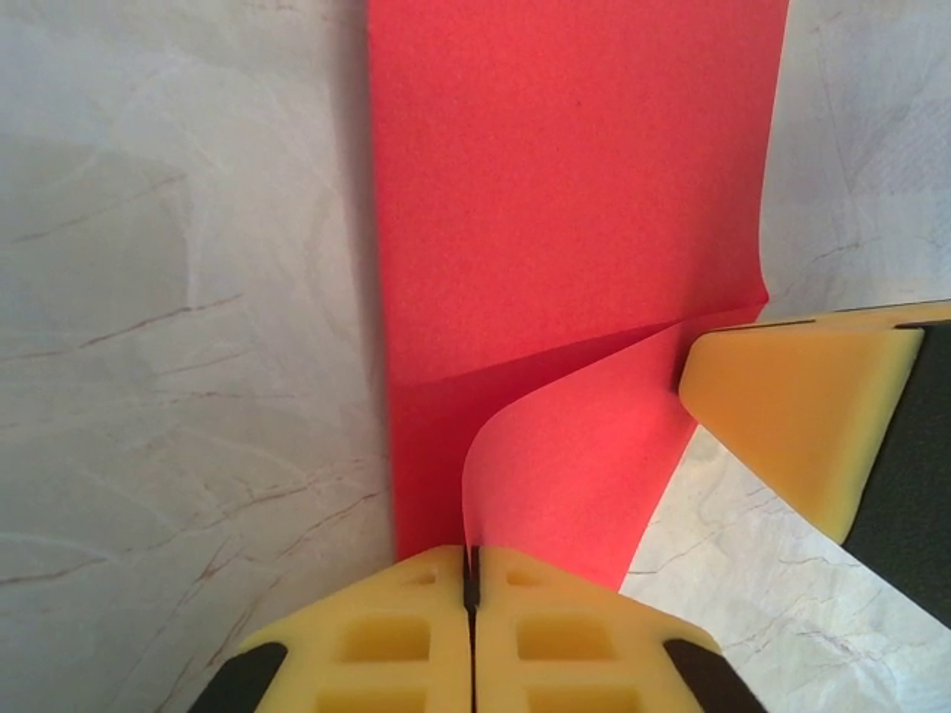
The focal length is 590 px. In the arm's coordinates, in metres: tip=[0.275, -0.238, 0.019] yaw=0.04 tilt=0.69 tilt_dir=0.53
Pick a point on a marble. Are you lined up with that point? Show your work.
Marble: at (193, 434)
Where the gripper would land if it went straight down: (460, 570)
Error right in the picture ~ -0.039 m
Error up in the picture ~ 0.030 m
Picture right, in the arm's axes = (cos(yaw), sin(yaw)) = (cos(0.04), sin(0.04)) = (0.999, 0.040)
Picture up, in the arm's axes = (-sin(yaw), cos(yaw)) = (-0.040, 0.999)
Move = error right * picture right + error up * picture up = -0.039 * (0.999, 0.040) + 0.030 * (-0.040, 0.999) = (-0.040, 0.028) m
New position = tip + move = (0.275, -0.238) + (-0.040, 0.028) = (0.235, -0.210) m
Length of the move = sqrt((-0.040)**2 + 0.028**2) = 0.049 m
Lined up (within 0.02 m)? 0.049 >= 0.02, so no
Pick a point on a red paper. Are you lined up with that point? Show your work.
Red paper: at (569, 147)
Where the gripper would land if it went straight down: (460, 570)
Error right in the picture ~ 0.020 m
Error up in the picture ~ 0.068 m
Picture right, in the arm's axes = (cos(yaw), sin(yaw)) = (cos(0.04), sin(0.04)) = (0.999, 0.040)
Picture up, in the arm's axes = (-sin(yaw), cos(yaw)) = (-0.040, 0.999)
Move = error right * picture right + error up * picture up = 0.020 * (0.999, 0.040) + 0.068 * (-0.040, 0.999) = (0.017, 0.069) m
New position = tip + move = (0.275, -0.238) + (0.017, 0.069) = (0.292, -0.169) m
Length of the move = sqrt(0.017**2 + 0.069**2) = 0.071 m
Lined up (within 0.02 m)? 0.071 >= 0.02, so no
